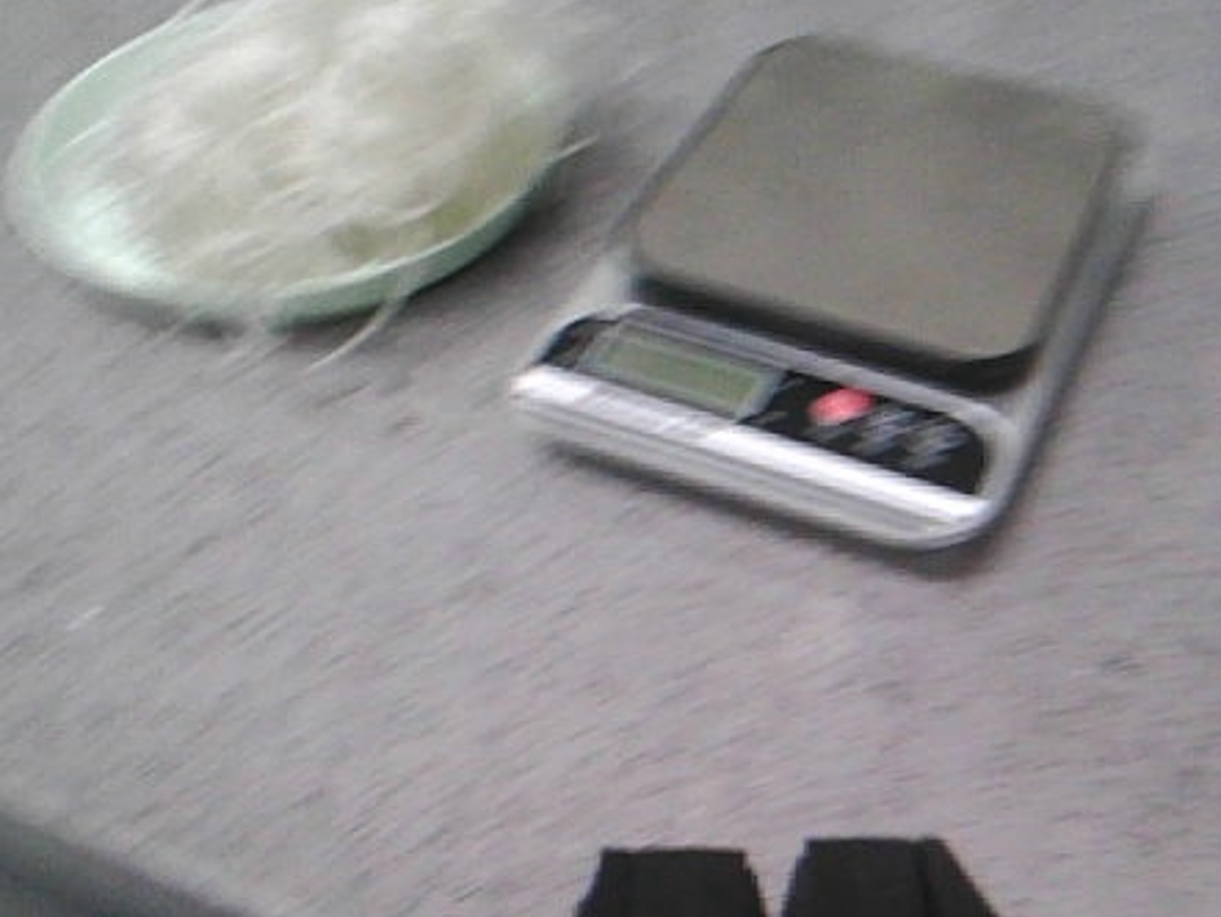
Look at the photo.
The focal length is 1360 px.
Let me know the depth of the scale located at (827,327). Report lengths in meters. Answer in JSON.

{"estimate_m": 0.402}

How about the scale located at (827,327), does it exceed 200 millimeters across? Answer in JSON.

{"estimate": false}

